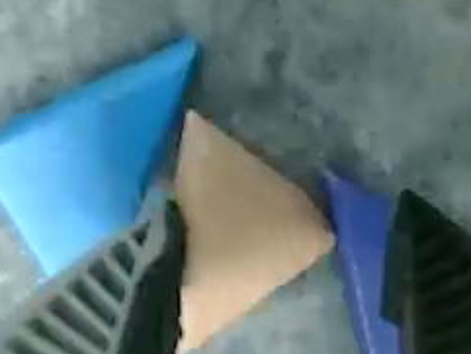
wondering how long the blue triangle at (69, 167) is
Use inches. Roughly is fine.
1 in
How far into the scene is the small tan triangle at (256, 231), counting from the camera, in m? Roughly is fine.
0.12 m
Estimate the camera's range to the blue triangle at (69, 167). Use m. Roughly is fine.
0.12 m
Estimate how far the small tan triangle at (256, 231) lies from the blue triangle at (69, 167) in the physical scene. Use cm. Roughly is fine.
3 cm
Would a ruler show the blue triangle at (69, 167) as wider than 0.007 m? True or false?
true
